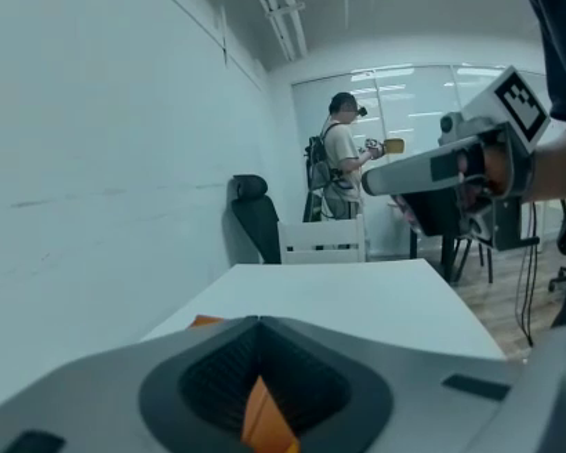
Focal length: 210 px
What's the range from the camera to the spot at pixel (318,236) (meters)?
0.883 m.
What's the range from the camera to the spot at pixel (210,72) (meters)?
1.065 m.
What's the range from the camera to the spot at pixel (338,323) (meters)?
0.362 m.
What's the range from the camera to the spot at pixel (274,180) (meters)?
2.268 m.
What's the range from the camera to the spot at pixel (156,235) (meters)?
0.673 m.
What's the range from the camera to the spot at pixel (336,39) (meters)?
2.169 m.
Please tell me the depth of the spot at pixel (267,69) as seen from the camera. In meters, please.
2.422 m.
